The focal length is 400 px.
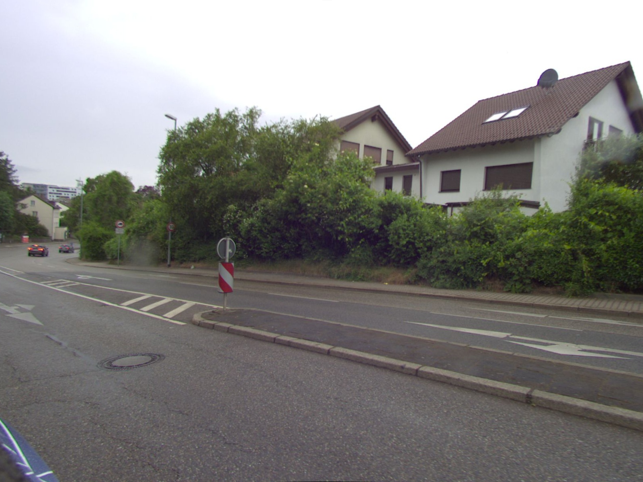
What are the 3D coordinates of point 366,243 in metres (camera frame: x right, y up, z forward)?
(2.09, -0.12, 18.45)

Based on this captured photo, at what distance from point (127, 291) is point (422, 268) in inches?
420

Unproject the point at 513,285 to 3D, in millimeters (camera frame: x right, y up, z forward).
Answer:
(6222, -1406, 12864)

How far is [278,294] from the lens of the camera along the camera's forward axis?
13994 mm

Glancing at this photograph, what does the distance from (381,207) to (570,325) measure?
313 inches

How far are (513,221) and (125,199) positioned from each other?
155ft

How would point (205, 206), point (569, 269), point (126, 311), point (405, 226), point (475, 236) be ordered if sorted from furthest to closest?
1. point (205, 206)
2. point (405, 226)
3. point (475, 236)
4. point (569, 269)
5. point (126, 311)

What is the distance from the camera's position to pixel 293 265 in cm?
2042

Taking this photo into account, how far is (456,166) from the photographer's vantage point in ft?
81.6

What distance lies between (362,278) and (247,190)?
8417 millimetres

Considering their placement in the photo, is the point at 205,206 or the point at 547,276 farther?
the point at 205,206

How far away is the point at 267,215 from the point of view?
2084 cm

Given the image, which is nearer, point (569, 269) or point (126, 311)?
point (126, 311)

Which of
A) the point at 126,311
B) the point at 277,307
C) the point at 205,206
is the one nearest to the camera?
the point at 126,311

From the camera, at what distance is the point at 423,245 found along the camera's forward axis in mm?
15829

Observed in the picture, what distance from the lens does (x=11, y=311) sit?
9.62 metres

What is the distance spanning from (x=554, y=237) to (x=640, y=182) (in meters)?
4.85

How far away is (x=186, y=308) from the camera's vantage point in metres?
9.92

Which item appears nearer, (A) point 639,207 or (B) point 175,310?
(B) point 175,310

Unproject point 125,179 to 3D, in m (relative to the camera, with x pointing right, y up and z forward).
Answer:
(-24.84, 7.63, 51.39)

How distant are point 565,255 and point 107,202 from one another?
49.8m

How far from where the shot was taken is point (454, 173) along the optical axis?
25.4m

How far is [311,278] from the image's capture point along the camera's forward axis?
62.2ft
